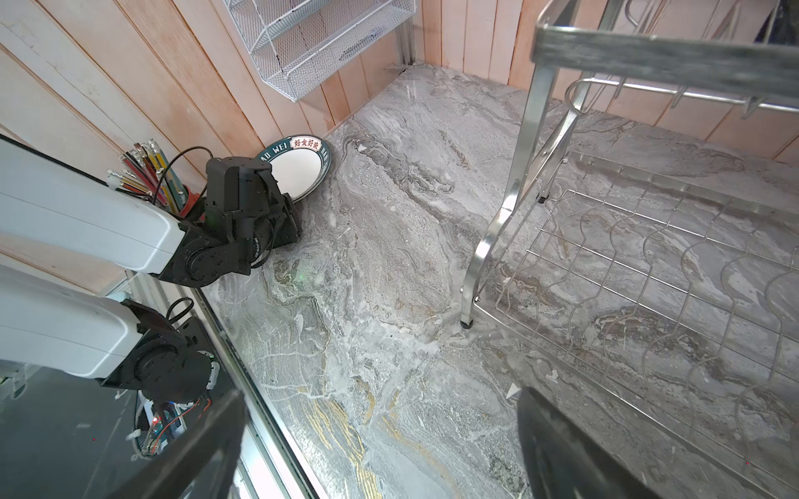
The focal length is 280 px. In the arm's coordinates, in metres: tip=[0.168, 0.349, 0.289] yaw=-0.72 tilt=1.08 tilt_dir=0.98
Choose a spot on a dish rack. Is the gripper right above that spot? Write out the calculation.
Dish rack: pixel (649, 61)
Spot straight below the gripper: (433, 435)
Error right in the image: about 0.097 m
Error up in the image: about 0.079 m
Image right, in the arm's axes = (cos(yaw), sin(yaw)) = (cos(-0.72), sin(-0.72)) = (0.752, -0.659)
Image up, in the arm's axes = (-sin(yaw), cos(yaw)) = (0.659, 0.752)
Move = error right * image right + error up * image up = 0.097 * (0.752, -0.659) + 0.079 * (0.659, 0.752) = (0.125, -0.005) m
Goal = tip + move = (0.168, 0.349) + (0.125, -0.005) = (0.293, 0.344) m
Length of the move = sqrt(0.125^2 + (-0.005)^2) = 0.125 m
Lined up (within 0.02 m)? 0.125 >= 0.02, so no
